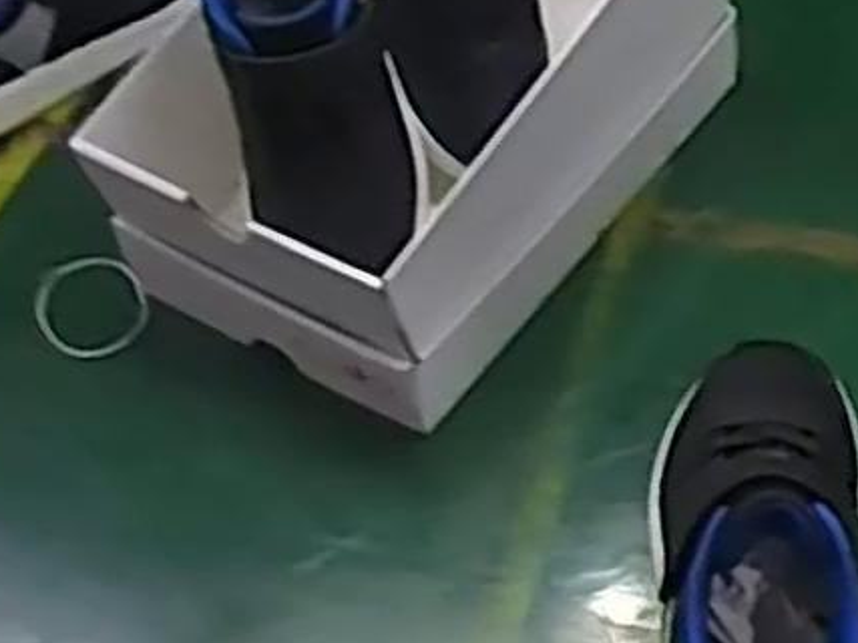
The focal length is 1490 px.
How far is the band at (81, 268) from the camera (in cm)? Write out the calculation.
Endpoints: (32, 308), (150, 308)
True size ≈ 5.9 cm
Size in pixels = 150 − 32 = 118 px
Depth = focal length × true size / size in pixels = 1490 × 5.9 / 118 = 74.5 cm
